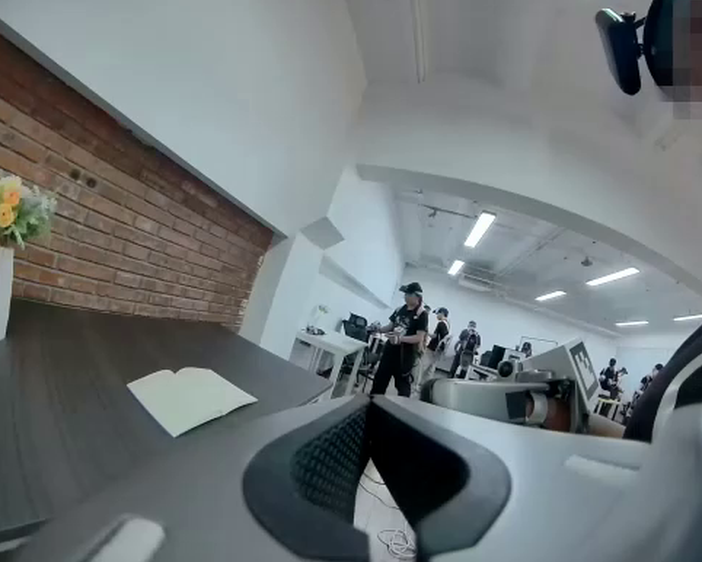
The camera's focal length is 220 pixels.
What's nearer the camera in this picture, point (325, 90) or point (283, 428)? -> point (283, 428)
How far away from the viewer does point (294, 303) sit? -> approximately 1.63 m
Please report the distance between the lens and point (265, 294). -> approximately 1.40 m
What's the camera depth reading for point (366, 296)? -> approximately 4.01 m
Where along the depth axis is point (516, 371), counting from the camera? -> approximately 0.17 m
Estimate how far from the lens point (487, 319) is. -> approximately 4.75 m
